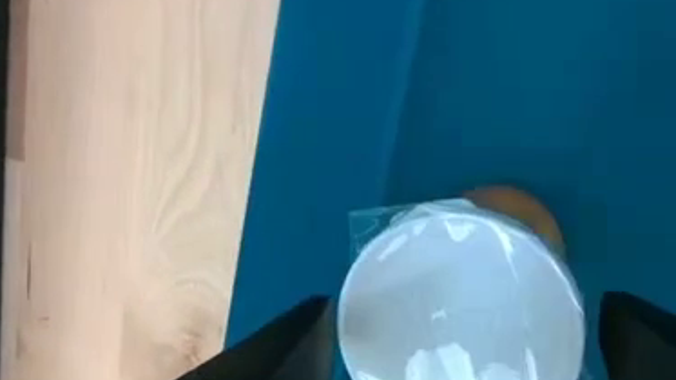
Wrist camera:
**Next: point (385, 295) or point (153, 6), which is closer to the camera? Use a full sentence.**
Comparing point (385, 295) with point (153, 6), the nearer to the camera is point (385, 295).

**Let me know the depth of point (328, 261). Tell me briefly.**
The depth of point (328, 261) is 17 centimetres.

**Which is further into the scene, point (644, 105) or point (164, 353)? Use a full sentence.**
Seen from the camera, of point (644, 105) and point (164, 353) the further one is point (164, 353).

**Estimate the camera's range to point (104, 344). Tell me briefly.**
The image puts point (104, 344) at a depth of 24 centimetres.

